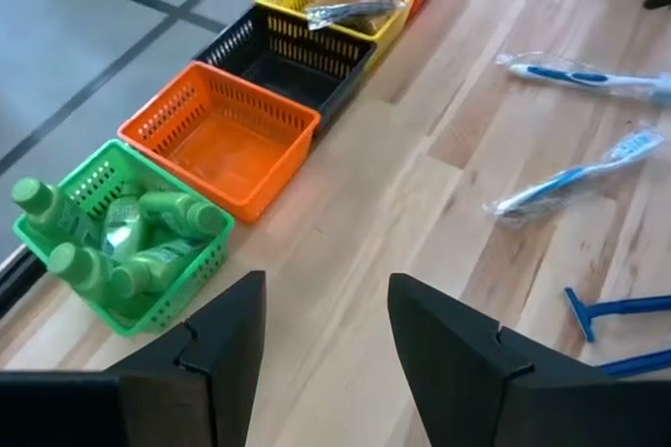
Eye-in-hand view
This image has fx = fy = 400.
Q: The bright green bottle located at (153, 268) width? [millimetres]
A: about 30 millimeters
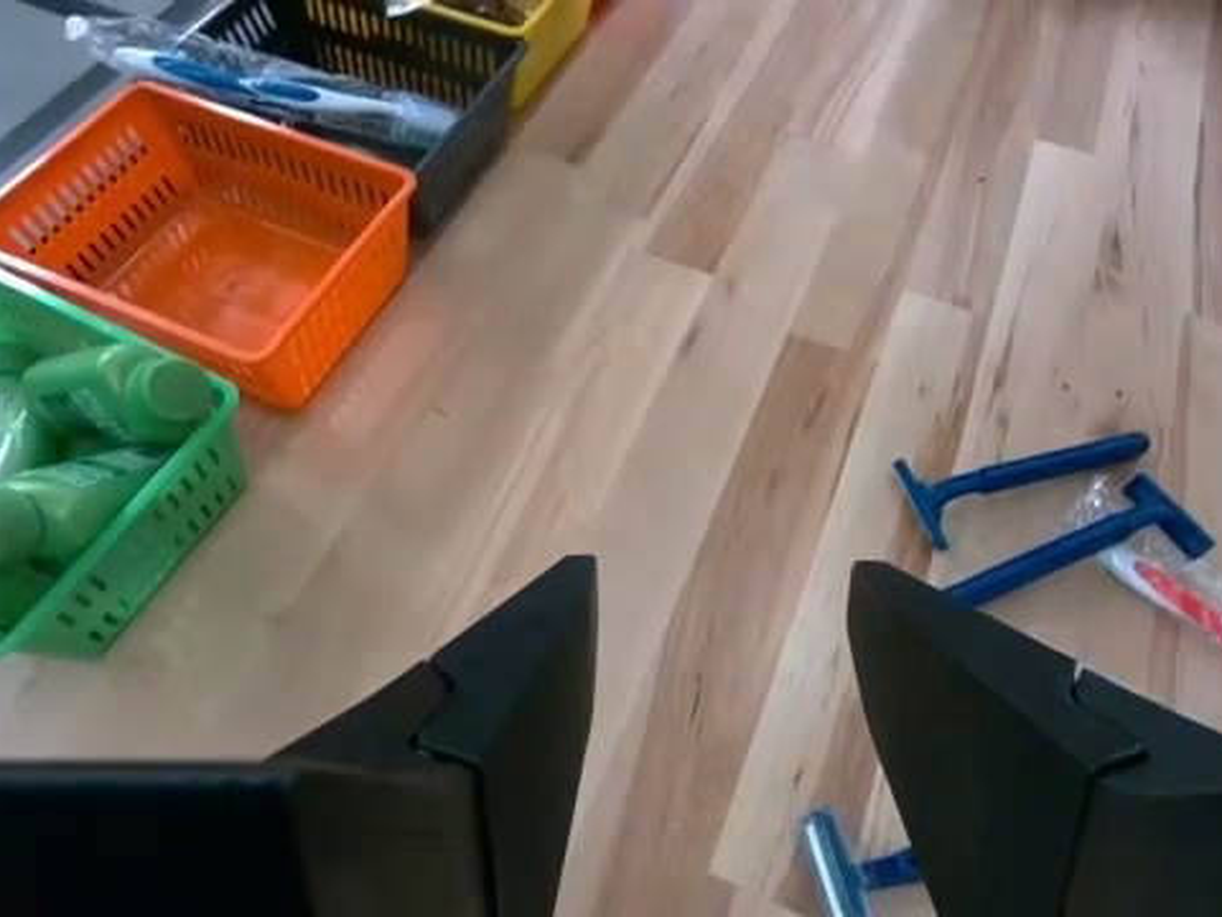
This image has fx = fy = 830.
Q: The orange bin width? [millimetres]
A: about 154 millimeters
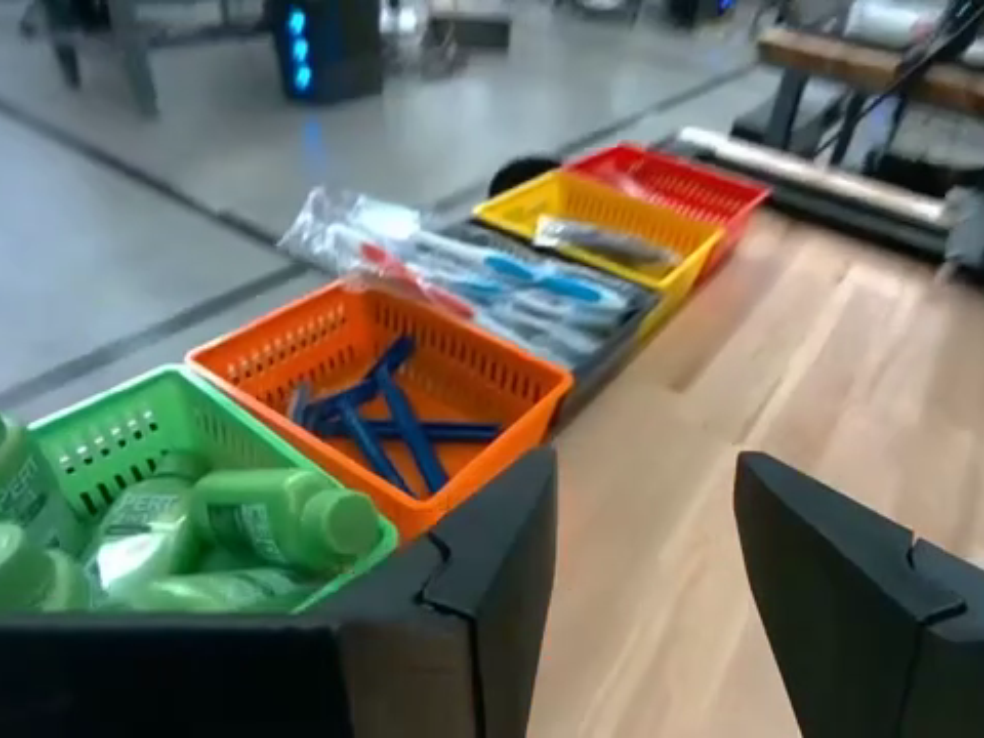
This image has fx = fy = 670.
Q: The green mini bottle located at (290, 521) width? [millimetres]
A: about 36 millimeters
